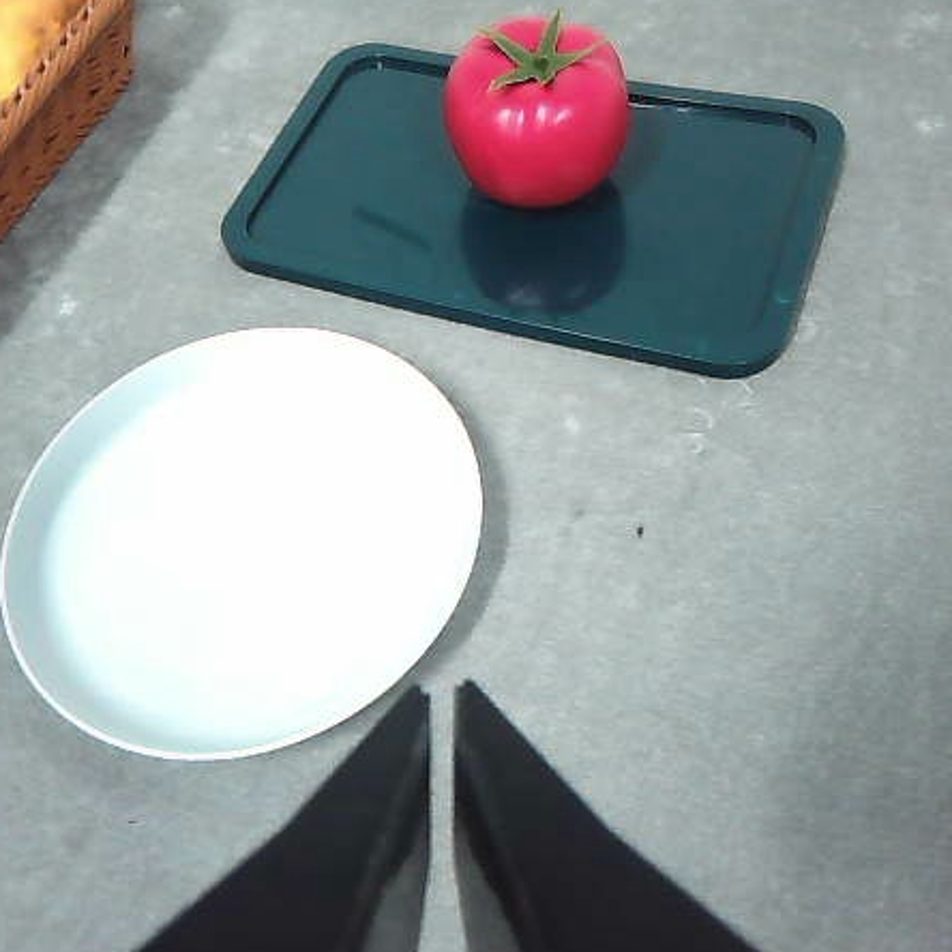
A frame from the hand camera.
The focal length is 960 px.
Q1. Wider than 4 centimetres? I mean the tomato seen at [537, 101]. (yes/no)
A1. yes

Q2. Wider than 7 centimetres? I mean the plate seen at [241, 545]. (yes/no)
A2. yes

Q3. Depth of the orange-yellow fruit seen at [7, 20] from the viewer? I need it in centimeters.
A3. 47.2 centimetres

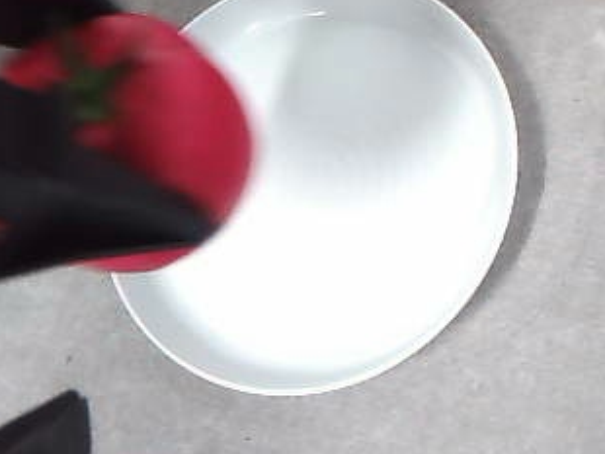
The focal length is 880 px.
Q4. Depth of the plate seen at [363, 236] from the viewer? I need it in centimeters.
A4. 36.6 centimetres

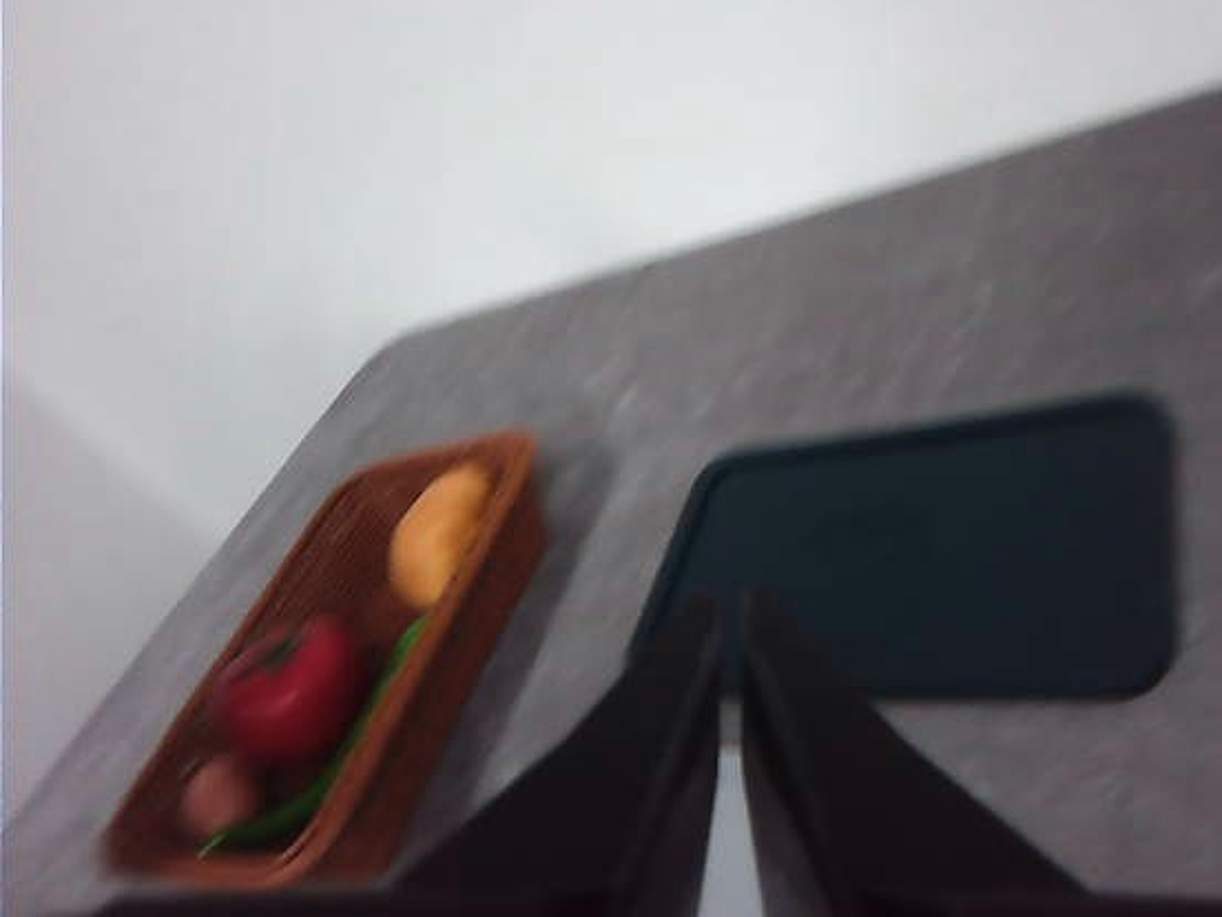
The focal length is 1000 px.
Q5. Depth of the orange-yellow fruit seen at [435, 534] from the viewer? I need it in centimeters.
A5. 58.8 centimetres

